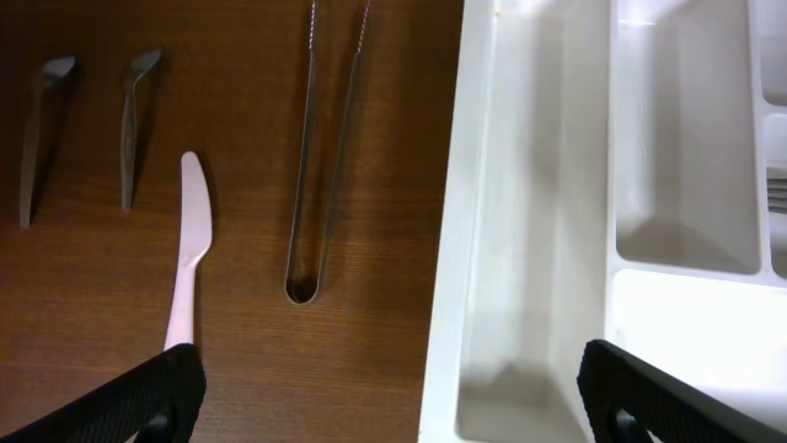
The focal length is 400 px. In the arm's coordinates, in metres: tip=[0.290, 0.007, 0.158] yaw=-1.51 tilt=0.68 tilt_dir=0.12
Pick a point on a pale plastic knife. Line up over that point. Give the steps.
Pale plastic knife: pixel (194, 201)
Where the gripper would land: (404, 333)
Gap right in the image ≈ -0.146 m
Gap up in the image ≈ 0.088 m
Image right, in the arm's axes = (cos(yaw), sin(yaw)) = (cos(-1.51), sin(-1.51)) = (0.061, -0.998)
Image up, in the arm's axes = (-sin(yaw), cos(yaw)) = (0.998, 0.061)
Move = gap right × image right + gap up × image up = -0.146 × (0.061, -0.998) + 0.088 × (0.998, 0.061) = (0.079, 0.151) m
Target = tip + move = (0.290, 0.007) + (0.079, 0.151) = (0.369, 0.158) m
Length of the move = √(0.079² + 0.151²) = 0.170 m
Lined up before the move (within 0.02 m)? 0.170 ≥ 0.02, so no
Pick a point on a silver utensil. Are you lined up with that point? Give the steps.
Silver utensil: pixel (58, 67)
Where the gripper would land: (404, 333)
Gap right in the image ≈ -0.265 m
Gap up in the image ≈ 0.194 m
Image right, in the arm's axes = (cos(yaw), sin(yaw)) = (cos(-1.51), sin(-1.51)) = (0.061, -0.998)
Image up, in the arm's axes = (-sin(yaw), cos(yaw)) = (0.998, 0.061)
Move = gap right × image right + gap up × image up = -0.265 × (0.061, -0.998) + 0.194 × (0.998, 0.061) = (0.177, 0.276) m
Target = tip + move = (0.290, 0.007) + (0.177, 0.276) = (0.467, 0.283) m
Length of the move = √(0.177² + 0.276²) = 0.328 m
Lined up (within 0.02 m)? 0.328 ≥ 0.02, so no
